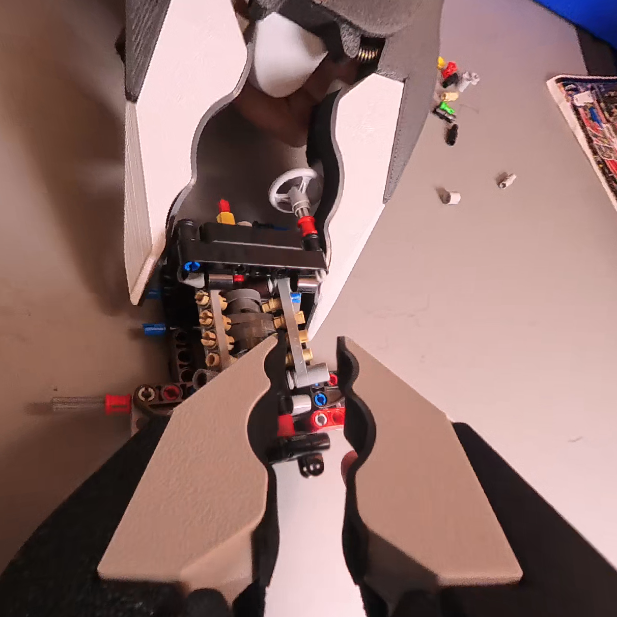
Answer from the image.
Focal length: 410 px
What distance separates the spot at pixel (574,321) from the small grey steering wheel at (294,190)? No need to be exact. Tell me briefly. Straight-line distance, the spot at pixel (574,321) to the small grey steering wheel at (294,190): 223 millimeters.
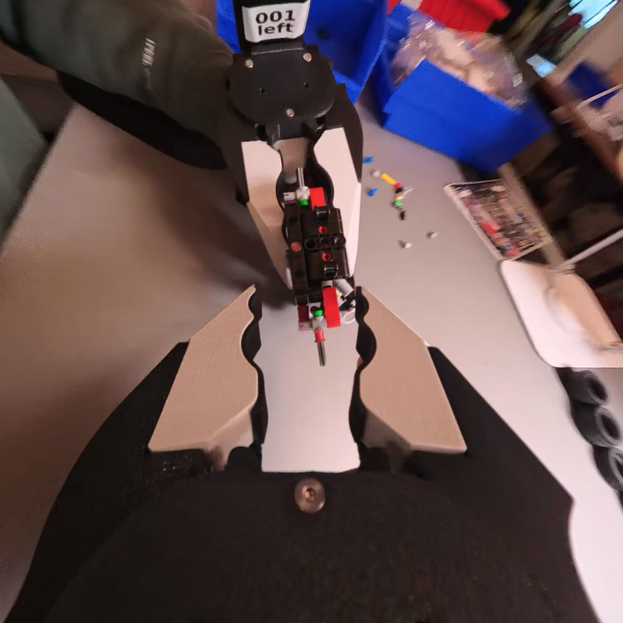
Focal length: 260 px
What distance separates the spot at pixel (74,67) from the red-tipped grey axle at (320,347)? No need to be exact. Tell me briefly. Straight-line distance, the spot at pixel (74,67) to the red-tipped grey axle at (320,347): 328 millimeters.
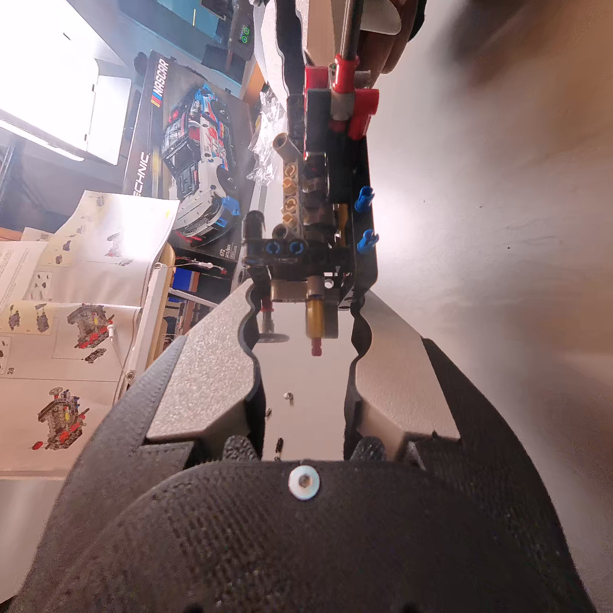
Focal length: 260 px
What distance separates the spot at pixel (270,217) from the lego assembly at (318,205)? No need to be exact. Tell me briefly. Straight-line distance, the spot at pixel (270,217) to the lego assembly at (318,205): 408 millimeters.
